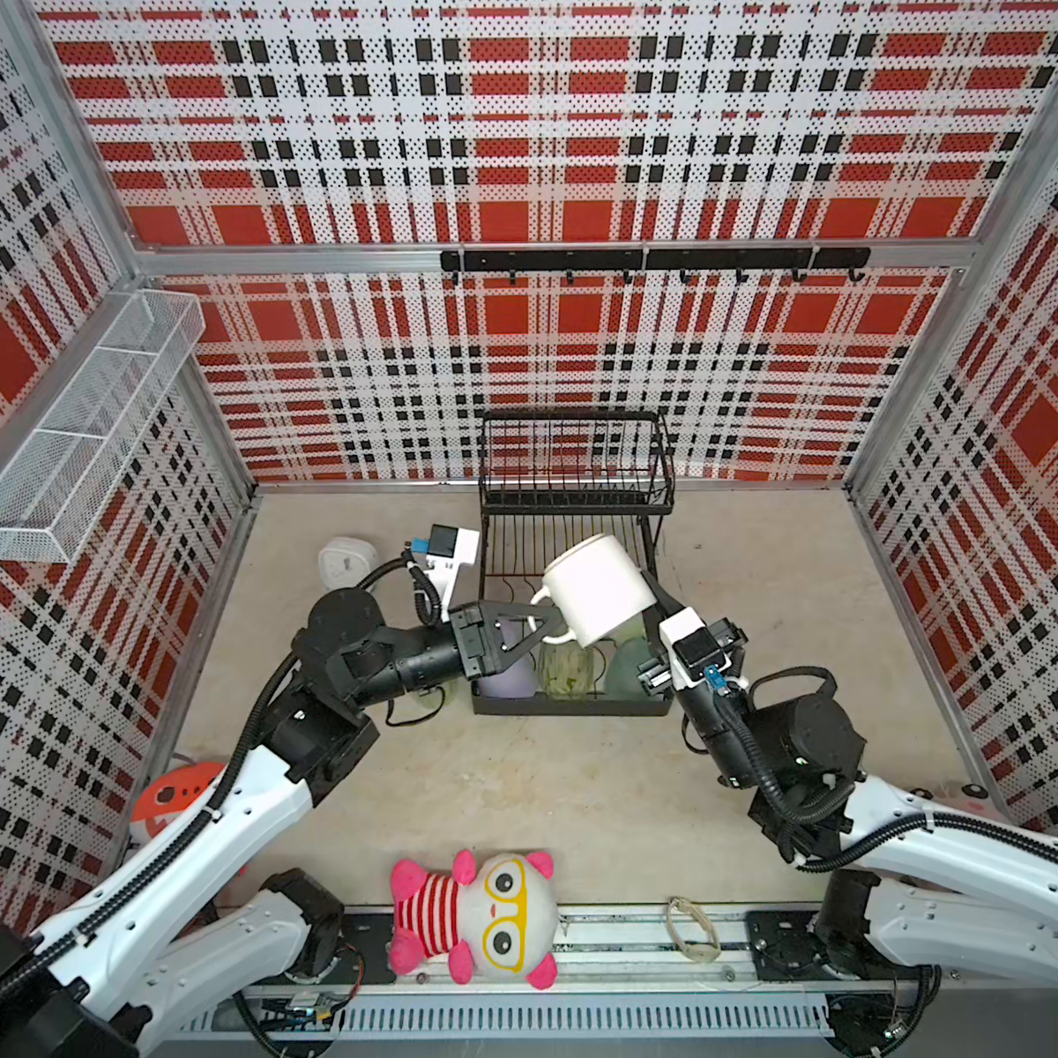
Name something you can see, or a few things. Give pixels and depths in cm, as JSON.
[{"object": "beige rubber band ring", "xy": [698, 953], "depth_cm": 73.3}, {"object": "pink striped plush doll", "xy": [502, 920], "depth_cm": 70.2}]
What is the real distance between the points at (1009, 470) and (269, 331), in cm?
110.9
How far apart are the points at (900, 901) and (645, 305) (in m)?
0.830
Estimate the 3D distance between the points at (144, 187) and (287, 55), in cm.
27.4
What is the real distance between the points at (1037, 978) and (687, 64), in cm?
96.2
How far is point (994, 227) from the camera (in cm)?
87.0
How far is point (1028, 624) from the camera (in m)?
0.861
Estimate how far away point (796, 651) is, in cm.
101.0
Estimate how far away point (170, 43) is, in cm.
73.6
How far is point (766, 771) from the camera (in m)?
0.526
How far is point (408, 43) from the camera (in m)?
0.733
